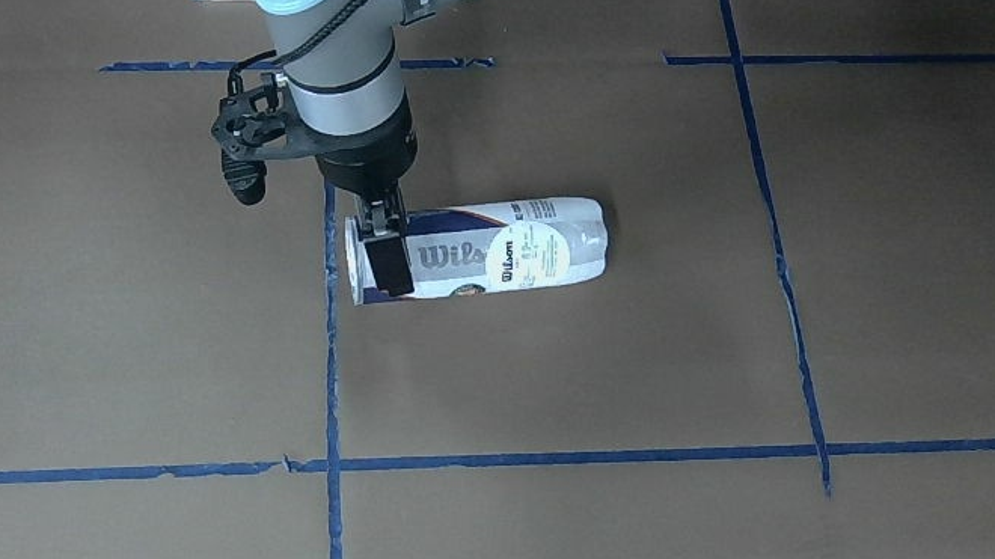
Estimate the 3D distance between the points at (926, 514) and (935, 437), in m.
0.070
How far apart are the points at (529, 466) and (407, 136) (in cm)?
28.6
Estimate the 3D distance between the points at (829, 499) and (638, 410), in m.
0.167
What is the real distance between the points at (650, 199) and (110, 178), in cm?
48.9
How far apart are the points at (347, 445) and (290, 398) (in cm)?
6.2
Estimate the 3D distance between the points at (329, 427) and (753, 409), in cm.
35.3
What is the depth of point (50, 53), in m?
0.986
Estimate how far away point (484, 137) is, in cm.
96.9
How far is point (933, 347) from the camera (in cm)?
89.8
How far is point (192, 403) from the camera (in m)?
0.848
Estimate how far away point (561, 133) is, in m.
0.974
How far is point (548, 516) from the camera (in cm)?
82.4
